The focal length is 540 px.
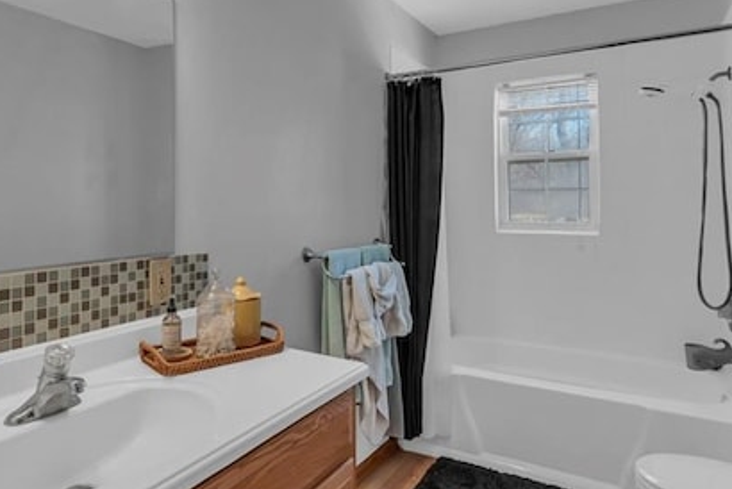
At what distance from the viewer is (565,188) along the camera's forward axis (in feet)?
11.0

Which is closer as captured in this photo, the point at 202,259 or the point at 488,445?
the point at 202,259

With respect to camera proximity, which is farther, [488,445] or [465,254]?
[465,254]

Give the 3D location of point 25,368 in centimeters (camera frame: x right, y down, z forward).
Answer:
(-72, 26, 107)

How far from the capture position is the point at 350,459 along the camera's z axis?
1.31 metres

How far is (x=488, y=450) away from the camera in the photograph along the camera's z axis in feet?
9.12

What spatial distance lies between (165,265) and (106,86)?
0.51 metres

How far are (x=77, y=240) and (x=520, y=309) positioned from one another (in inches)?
109

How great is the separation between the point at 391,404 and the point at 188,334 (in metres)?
1.54

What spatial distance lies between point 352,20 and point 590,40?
4.93ft

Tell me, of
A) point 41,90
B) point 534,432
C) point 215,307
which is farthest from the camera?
point 534,432

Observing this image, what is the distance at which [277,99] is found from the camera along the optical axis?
1.95 metres

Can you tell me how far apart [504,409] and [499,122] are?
1.71 m

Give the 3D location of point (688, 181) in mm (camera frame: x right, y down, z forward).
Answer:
(1655, -343, 3070)

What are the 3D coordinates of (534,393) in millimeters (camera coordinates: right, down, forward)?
(754, 678, 2655)

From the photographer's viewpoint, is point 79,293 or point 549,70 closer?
point 79,293

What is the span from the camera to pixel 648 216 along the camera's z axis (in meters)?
3.15

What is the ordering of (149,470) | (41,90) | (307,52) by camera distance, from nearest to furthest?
(149,470) → (41,90) → (307,52)

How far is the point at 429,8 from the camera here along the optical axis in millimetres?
3028

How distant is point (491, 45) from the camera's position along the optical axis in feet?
11.2

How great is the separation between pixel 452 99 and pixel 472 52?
319 millimetres

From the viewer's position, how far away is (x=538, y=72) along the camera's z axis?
3.28 meters

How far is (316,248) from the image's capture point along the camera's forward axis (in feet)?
7.28
